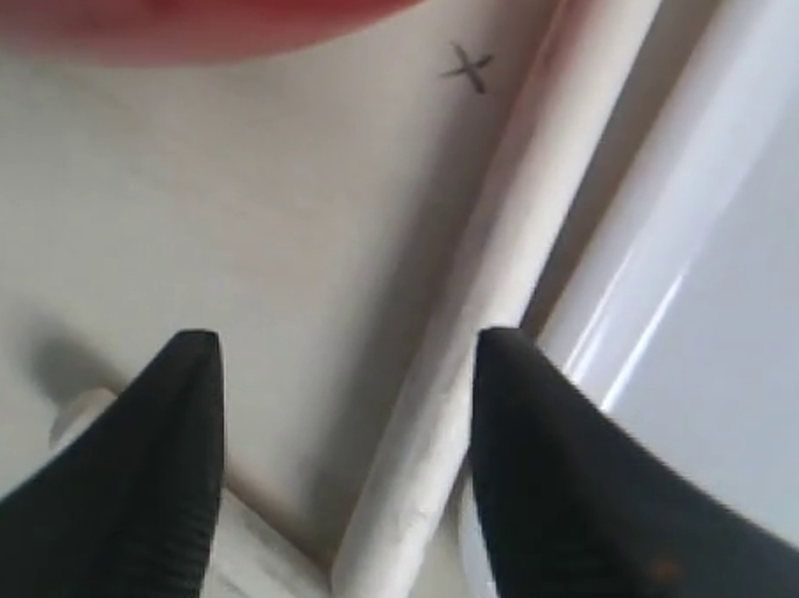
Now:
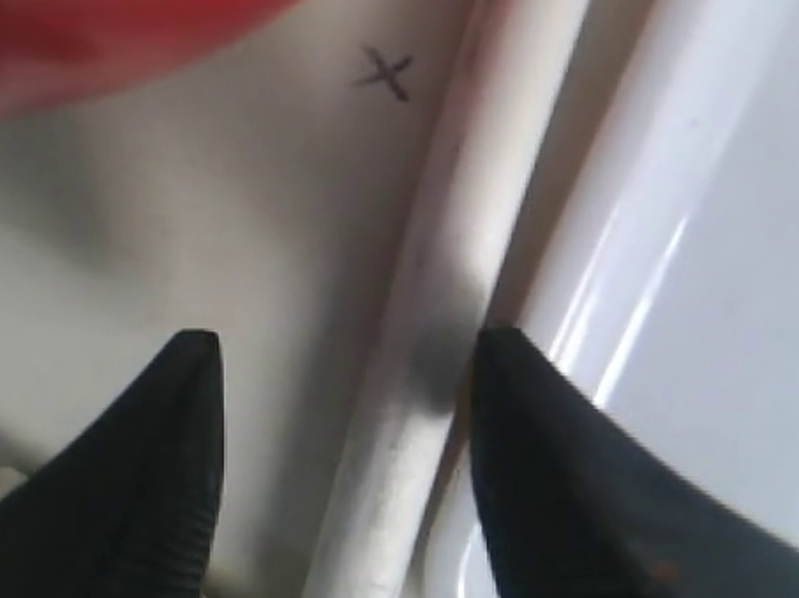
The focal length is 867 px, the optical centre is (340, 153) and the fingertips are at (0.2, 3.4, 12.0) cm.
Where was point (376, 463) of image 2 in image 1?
[430, 403]
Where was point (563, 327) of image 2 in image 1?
[595, 316]
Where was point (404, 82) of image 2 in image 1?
[484, 76]
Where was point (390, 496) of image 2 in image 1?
[440, 433]
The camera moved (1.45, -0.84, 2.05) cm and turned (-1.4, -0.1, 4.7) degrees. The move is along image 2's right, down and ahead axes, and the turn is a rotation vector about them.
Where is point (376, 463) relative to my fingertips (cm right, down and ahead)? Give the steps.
Same point in image 1: (430, 403)
Lens distortion: small
Corrected for the turn = (430, 403) rotated by (1.4, 0.1, -4.7) degrees = (450, 372)
Parallax in y = 372 − 463 = -91 px
Pixels from centre = 372 − 153 = 219 px
Depth = (focal length × move down − pixels from centre × move ahead) ÷ parallax = (867 × (-0.84) − 219 × 2.05) ÷ (-91) = (-728.28 − 448.95) ÷ (-91) = -1177.23 ÷ (-91) = 12.9 cm
Right of the camera = (x − centre x) × depth ÷ focal length = (376 − 340) × 12.9 ÷ 867 = 0.5 cm
Down from the camera = (y − centre y) × depth ÷ focal length = (463 − 153) × 12.9 ÷ 867 = 4.6 cm
Offset = (right, down, depth) − fingertips = (0.5, 4.6, 12.9) − (0.2, 3.4, 12.0) = (0.3, 1.2, 0.9) cm
Between the fingers? maybe
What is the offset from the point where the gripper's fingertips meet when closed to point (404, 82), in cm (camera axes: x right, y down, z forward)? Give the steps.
Same point in image 1: (484, 76)
Lens distortion: small
Corrected for the turn = (484, 76) rotated by (1.4, 0.1, -4.7) degrees = (478, 43)
Parallax in x = 478 − 404 = 74 px
Pixels from centre = 478 − 340 = 138 px
Depth = (focal length × move right − pixels from centre × move ahead) ÷ parallax = (867 × 1.45 − 138 × 2.05) ÷ 74 = (1257.15 − 282.9) ÷ 74 = 974.25 ÷ 74 = 13.2 cm
Right of the camera = (x − centre x) × depth ÷ focal length = (404 − 340) × 13.2 ÷ 867 = 1.0 cm
Down from the camera = (y − centre y) × depth ÷ focal length = (82 − 153) × 13.2 ÷ 867 = -1.1 cm
Offset = (right, down, depth) − fingertips = (1.0, -1.1, 13.2) − (0.2, 3.4, 12.0) = (0.8, -4.5, 1.2) cm
Between the fingers? no
